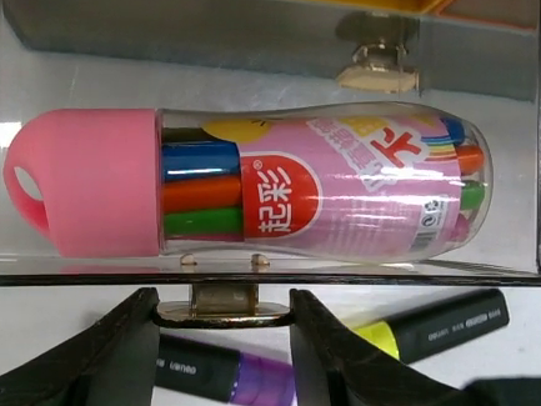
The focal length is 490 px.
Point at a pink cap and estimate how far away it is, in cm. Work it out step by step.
Position in the image: (90, 160)
Endpoints: (81, 110), (81, 256)
Size in pixels = 256 - 110 = 146 px
Real size ≈ 3.7 cm
Distance = focal length * real size / size in pixels = 490 * 3.7 / 146 = 12.4 cm
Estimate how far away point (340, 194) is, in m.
0.129
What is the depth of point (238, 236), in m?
0.132
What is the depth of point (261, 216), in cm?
12.9
